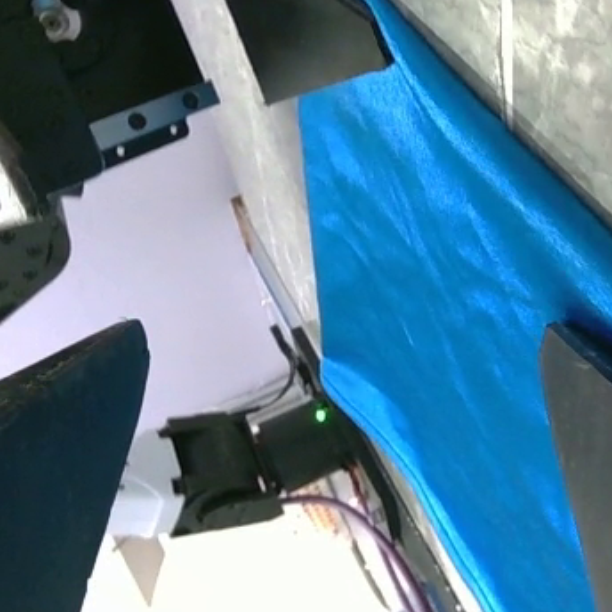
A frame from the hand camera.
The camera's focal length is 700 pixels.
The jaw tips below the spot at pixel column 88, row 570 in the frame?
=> nope
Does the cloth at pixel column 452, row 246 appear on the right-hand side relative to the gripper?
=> yep
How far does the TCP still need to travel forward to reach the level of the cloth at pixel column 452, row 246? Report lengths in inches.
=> 1.4 in
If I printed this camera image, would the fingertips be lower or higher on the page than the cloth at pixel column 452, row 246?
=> lower
